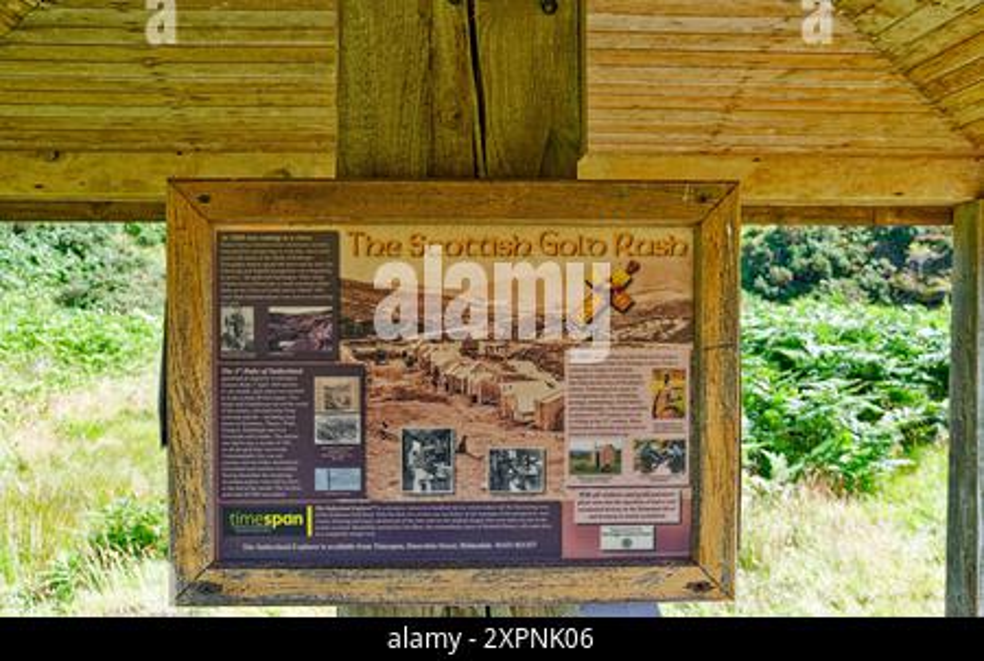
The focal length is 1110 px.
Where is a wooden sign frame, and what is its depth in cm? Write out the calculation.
Pixel: (455, 206)
Edges: (167, 381), (735, 386)
Span in the image = √((735 − 167)² + (386 − 381)²) = 568 px
Physical span ≈ 70.0 cm
Depth = focal length × physical span ÷ span in the image = 1110 × 70.0 ÷ 568 = 136.8 cm
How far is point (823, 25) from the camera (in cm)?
196.9
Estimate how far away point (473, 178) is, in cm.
138.1
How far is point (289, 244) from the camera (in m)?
1.376
